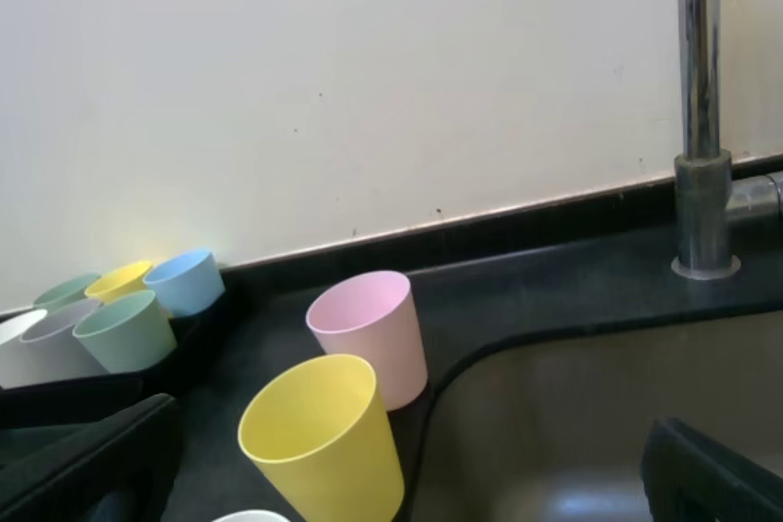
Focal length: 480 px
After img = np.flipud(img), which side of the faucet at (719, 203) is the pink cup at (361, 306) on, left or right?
left

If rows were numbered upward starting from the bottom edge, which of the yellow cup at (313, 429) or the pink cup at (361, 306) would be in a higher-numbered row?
the pink cup

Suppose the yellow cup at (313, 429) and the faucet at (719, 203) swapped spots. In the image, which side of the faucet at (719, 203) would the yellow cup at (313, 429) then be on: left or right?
right

